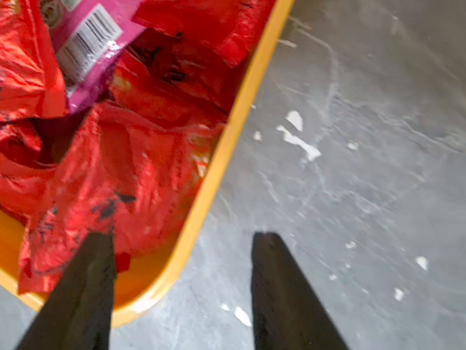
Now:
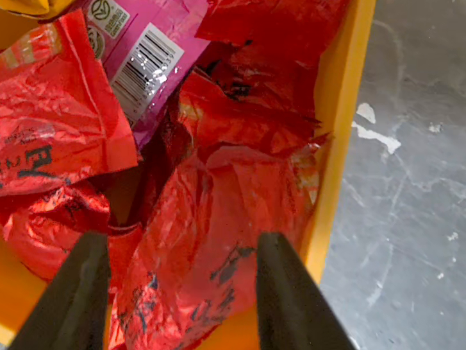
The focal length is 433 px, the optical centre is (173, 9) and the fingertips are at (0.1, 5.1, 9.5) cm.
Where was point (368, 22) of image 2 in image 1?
[279, 35]
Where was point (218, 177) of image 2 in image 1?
[106, 129]
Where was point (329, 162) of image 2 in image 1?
[220, 144]
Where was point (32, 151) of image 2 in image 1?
out of view
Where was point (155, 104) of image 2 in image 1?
[94, 71]
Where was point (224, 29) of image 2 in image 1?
[156, 19]
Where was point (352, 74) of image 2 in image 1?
[254, 75]
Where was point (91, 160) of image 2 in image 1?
[29, 105]
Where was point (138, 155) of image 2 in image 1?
[66, 109]
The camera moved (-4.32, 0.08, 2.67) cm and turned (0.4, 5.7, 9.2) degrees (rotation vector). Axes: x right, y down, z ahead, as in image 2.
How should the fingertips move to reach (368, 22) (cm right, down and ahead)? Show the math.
Match in image 1: (279, 35)
Lens distortion: small
Corrected for the turn = (279, 35) rotated by (-0.4, -5.7, -9.2) degrees = (237, 24)
Parallax in x = 237 − 368 = -131 px
Pixels from centre = 237 − 173 = 64 px
Depth = (focal length × move right − pixels from centre × move ahead) ÷ parallax = (433 × (-4.32) − 64 × 2.67) ÷ (-131) = (-1870.56 − 170.88) ÷ (-131) = -2041.44 ÷ (-131) = 15.6 cm
Right of the camera = (x − centre x) × depth ÷ focal length = (368 − 173) × 15.6 ÷ 433 = 7.0 cm
Down from the camera = (y − centre y) × depth ÷ focal length = (22 − 9) × 15.6 ÷ 433 = 0.5 cm
From the fingertips = (right, down, depth) − fingertips = (7.0, 0.5, 15.6) − (0.1, 5.1, 9.5) = (6.9, -4.6, 6.1) cm
Would closing now pinch that exact spot? no
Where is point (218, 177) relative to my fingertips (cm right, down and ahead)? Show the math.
Match in image 1: (106, 129)
Lens distortion: small
Corrected for the turn = (106, 129) rotated by (-0.4, -5.7, -9.2) degrees = (82, 147)
Parallax in x = 82 − 218 = -136 px
Pixels from centre = 82 − 173 = -91 px
Depth = (focal length × move right − pixels from centre × move ahead) ÷ parallax = (433 × (-4.32) − (-91) × 2.67) ÷ (-136) = (-1870.56 − (-242.97)) ÷ (-136) = -1627.59 ÷ (-136) = 12.0 cm
Right of the camera ≈ 1.3 cm
Down from the camera ≈ 4.3 cm
From the fingertips = (right, down, depth) − fingertips = (1.3, 4.3, 12.0) − (0.1, 5.1, 9.5) = (1.2, -0.8, 2.5) cm
Would closing now pinch that exact spot? no
